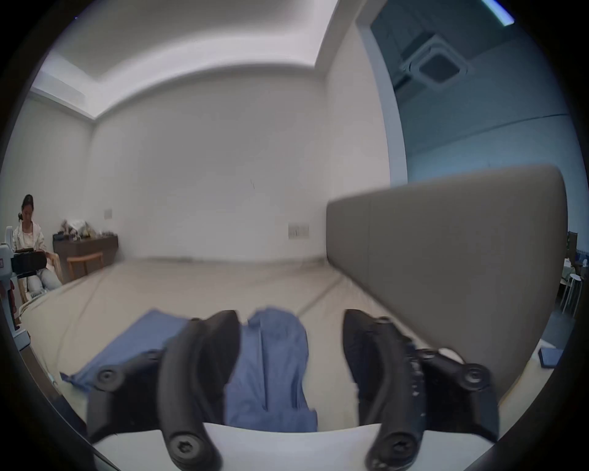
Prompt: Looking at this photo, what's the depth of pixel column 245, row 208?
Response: About 145 cm.

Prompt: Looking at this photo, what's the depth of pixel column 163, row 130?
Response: About 123 cm.

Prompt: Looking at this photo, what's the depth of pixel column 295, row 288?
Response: About 92 cm.

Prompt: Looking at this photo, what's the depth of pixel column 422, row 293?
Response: About 43 cm.

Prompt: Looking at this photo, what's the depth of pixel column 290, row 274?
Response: About 115 cm.

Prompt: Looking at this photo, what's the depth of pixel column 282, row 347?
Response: About 45 cm.

